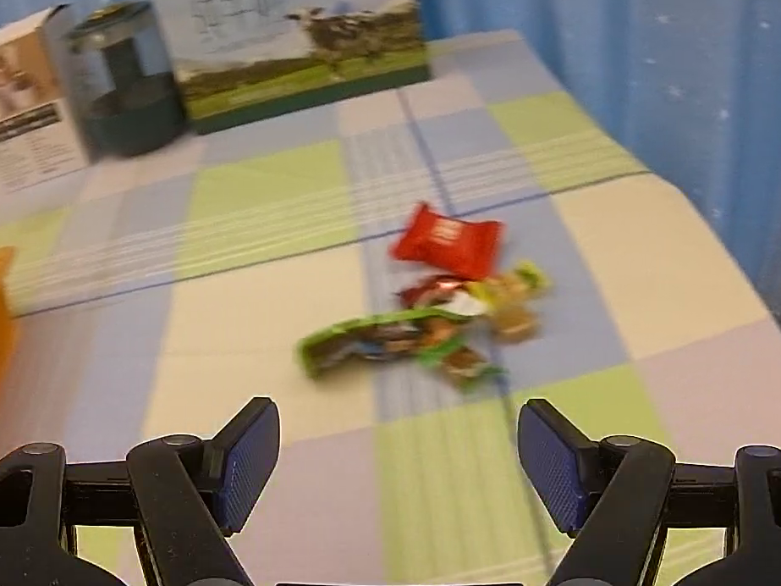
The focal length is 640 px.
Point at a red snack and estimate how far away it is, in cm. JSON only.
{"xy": [453, 245], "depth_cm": 42.3}
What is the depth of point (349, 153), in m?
0.588
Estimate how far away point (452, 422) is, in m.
0.337
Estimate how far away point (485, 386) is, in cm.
35.2
